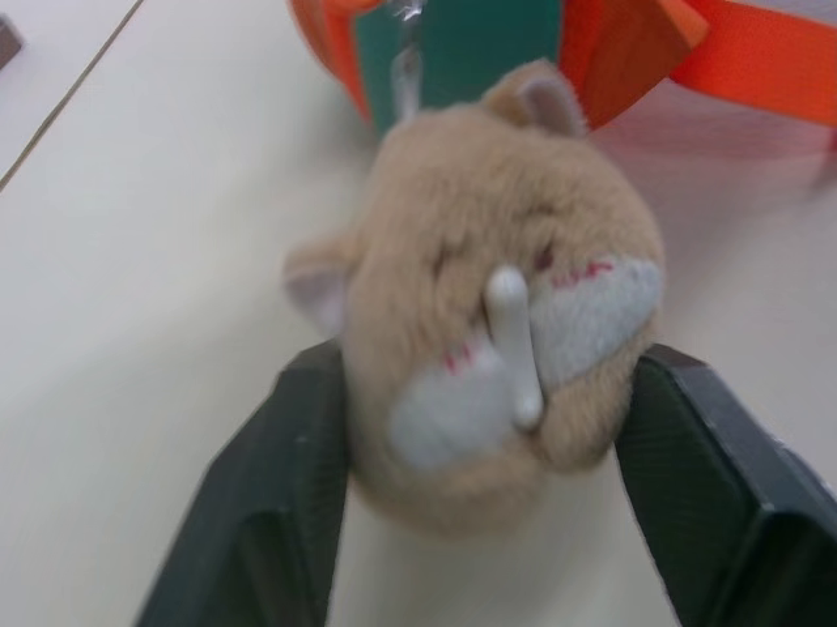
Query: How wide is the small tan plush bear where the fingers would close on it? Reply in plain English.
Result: The small tan plush bear: about 5.7 centimeters.
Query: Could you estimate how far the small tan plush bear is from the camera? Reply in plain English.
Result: Around 7.8 centimeters.
